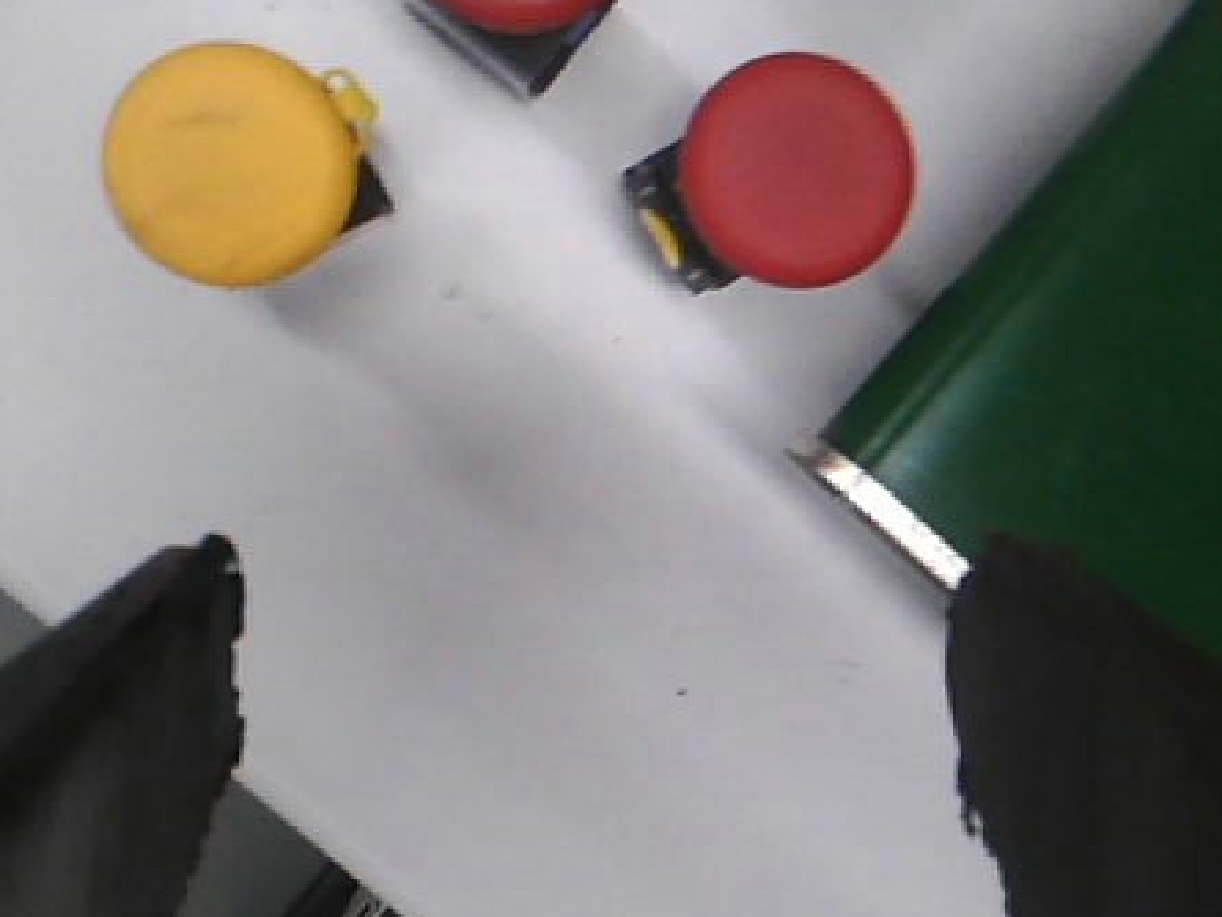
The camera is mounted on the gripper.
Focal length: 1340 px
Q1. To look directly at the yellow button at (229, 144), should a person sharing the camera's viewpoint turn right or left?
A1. left

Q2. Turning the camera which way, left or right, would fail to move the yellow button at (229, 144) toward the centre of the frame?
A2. right

